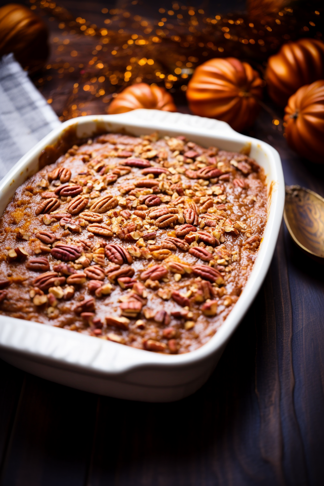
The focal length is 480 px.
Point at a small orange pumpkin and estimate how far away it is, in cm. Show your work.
Location: (225, 91)
Opposite edges: (190, 80), (258, 105)
Apparent size = sqrt((258 - 190)^2 + (105 - 80)^2) = 72 px
Real size ≈ 8.7 cm
Depth = focal length * real size / apparent size = 480 * 8.7 / 72 = 58.0 cm
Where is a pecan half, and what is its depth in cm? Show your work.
Location: (48, 280)
Opposite edges: (32, 283), (64, 278)
Apparent size = sqrt((64 - 32)^2 + (283 - 278)^2) = 32 px
Real size ≈ 2.7 cm
Depth = focal length * real size / apparent size = 480 * 2.7 / 32 = 40.5 cm
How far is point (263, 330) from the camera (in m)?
0.44
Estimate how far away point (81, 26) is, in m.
0.66
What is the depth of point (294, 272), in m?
0.49
